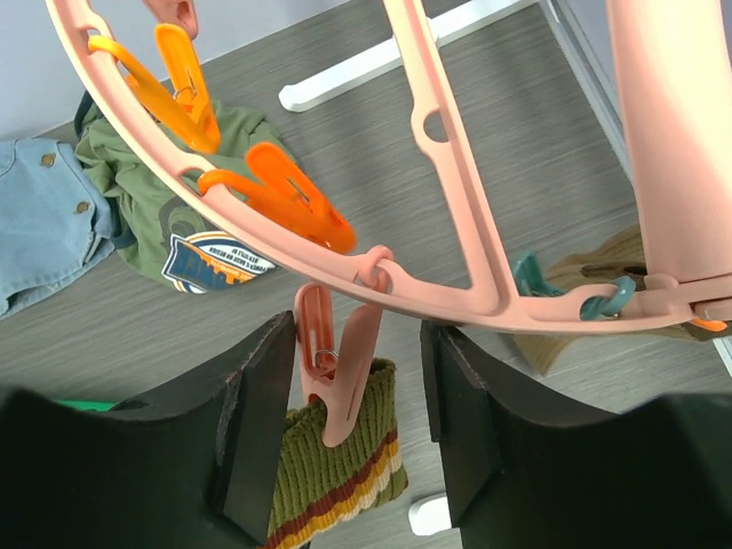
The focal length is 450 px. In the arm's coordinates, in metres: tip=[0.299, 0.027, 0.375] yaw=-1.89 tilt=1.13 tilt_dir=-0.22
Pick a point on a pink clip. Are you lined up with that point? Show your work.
Pink clip: pixel (337, 378)
Where the gripper would land, going straight down: (359, 328)
Error right in the image ≈ -0.009 m
Error up in the image ≈ -0.017 m
Image right, in the arm's axes = (cos(yaw), sin(yaw)) = (cos(-1.89), sin(-1.89)) = (-0.314, -0.949)
Image up, in the arm's axes = (-sin(yaw), cos(yaw)) = (0.949, -0.314)
Move = error right × image right + error up × image up = -0.009 × (-0.314, -0.949) + (-0.017) × (0.949, -0.314) = (-0.013, 0.014) m
Target = tip + move = (0.299, 0.027) + (-0.013, 0.014) = (0.286, 0.041) m
Length of the move = √((-0.013)² + 0.014²) = 0.019 m
Lined up (within 0.02 m)? 0.019 < 0.02, so yes
